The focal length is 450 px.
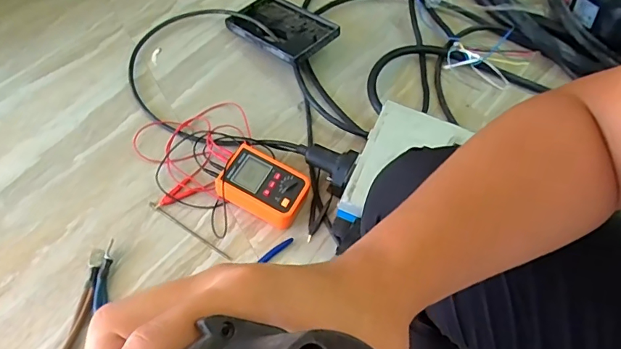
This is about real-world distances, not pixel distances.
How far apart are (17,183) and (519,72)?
3.792 feet

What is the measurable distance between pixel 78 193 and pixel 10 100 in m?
0.299

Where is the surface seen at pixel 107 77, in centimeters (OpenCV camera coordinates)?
(-46.1, -21.9, 103.1)

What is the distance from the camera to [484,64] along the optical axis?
1114mm

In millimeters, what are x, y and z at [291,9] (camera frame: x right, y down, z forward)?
(-49, -421, 1161)

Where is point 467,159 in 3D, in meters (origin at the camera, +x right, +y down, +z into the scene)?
(0.097, -0.009, 0.280)

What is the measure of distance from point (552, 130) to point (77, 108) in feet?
3.182

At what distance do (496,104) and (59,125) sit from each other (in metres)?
1.002

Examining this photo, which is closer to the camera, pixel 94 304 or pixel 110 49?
pixel 94 304

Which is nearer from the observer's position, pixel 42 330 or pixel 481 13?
pixel 42 330

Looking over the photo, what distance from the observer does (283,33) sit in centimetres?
111.7

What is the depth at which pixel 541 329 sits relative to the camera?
13.67 inches

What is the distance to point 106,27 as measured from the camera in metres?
1.146

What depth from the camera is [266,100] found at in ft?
3.400

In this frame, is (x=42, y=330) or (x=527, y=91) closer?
(x=42, y=330)

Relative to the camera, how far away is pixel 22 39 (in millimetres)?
1134

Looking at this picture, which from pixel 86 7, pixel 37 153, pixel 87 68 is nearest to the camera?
pixel 37 153

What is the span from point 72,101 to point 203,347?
1.013 meters

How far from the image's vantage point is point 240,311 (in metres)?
0.155

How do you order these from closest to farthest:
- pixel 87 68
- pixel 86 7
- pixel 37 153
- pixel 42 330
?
pixel 42 330, pixel 37 153, pixel 87 68, pixel 86 7

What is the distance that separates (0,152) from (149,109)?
1.007 ft

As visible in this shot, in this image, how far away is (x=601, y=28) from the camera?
108.0 centimetres

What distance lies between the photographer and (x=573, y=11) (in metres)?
1.162
